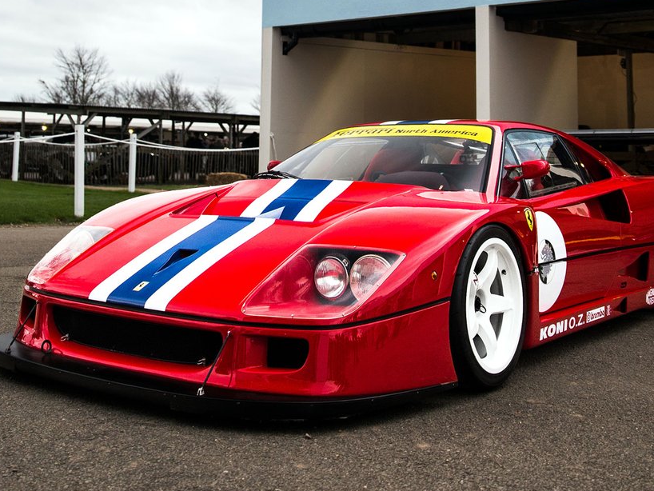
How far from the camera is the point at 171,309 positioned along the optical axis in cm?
283

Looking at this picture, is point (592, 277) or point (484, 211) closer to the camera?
point (484, 211)

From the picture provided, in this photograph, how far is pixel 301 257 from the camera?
2.92 metres

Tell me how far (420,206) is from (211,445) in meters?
1.24

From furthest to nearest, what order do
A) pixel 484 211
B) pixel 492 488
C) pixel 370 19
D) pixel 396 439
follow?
pixel 370 19
pixel 484 211
pixel 396 439
pixel 492 488

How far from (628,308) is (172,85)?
189ft

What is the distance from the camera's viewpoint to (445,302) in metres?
3.02

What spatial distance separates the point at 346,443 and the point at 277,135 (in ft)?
30.8

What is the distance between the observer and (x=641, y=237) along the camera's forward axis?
4.65 metres

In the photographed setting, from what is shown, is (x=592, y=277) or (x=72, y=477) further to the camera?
(x=592, y=277)

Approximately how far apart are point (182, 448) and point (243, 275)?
0.63 meters

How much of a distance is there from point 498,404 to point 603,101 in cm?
1220

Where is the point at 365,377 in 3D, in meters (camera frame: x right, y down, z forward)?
(0.12, 0.42, 2.77)

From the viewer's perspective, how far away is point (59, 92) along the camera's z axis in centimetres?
4723

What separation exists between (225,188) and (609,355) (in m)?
1.91

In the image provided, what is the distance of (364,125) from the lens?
4738 millimetres

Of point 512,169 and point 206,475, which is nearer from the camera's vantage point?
point 206,475

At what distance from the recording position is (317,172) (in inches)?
163

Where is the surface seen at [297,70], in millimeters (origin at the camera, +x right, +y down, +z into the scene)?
(-405, -2362, 11921)

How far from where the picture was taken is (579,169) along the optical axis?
450 centimetres

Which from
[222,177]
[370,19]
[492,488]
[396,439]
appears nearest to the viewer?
[492,488]

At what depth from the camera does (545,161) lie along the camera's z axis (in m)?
3.81

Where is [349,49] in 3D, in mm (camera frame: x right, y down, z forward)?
(327, -2802, 12621)
